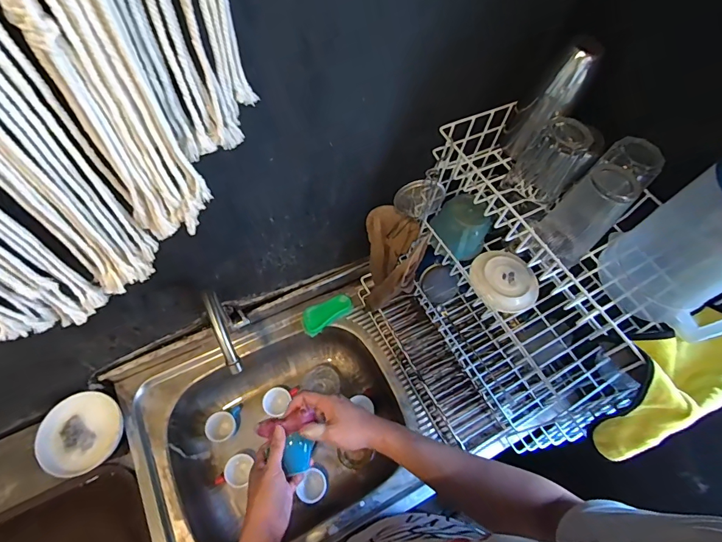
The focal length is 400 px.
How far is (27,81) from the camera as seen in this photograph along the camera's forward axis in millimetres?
303

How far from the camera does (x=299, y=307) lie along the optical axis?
95.8 cm

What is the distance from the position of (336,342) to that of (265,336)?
188mm

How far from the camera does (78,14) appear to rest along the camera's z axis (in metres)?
0.27

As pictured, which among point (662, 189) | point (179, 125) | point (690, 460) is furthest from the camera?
point (690, 460)

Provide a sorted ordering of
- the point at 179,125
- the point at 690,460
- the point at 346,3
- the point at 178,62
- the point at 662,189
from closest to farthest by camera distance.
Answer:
1. the point at 178,62
2. the point at 179,125
3. the point at 346,3
4. the point at 662,189
5. the point at 690,460

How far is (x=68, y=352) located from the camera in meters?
0.70

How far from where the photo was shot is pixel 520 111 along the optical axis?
637mm

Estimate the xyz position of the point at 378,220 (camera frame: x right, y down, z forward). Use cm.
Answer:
(3.4, -9.8, 78.1)

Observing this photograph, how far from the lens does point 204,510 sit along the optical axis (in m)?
0.80

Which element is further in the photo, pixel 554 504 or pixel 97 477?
pixel 97 477

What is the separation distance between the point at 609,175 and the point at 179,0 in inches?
19.23

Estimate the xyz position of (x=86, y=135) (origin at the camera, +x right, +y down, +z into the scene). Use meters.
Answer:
(-0.246, -0.121, 0.358)

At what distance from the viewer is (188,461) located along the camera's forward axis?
848 mm

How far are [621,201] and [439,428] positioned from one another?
566 millimetres

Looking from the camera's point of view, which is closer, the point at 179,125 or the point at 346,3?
the point at 179,125

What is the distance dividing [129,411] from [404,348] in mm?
581

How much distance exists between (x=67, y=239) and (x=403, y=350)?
2.124 ft

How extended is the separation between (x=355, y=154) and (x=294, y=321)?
1.520 ft

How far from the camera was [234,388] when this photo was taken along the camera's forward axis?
95.5 centimetres

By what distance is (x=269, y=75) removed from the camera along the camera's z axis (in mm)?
457

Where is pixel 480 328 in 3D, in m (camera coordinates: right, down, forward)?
(0.279, 0.135, 0.936)

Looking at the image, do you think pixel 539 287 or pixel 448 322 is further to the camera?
pixel 448 322
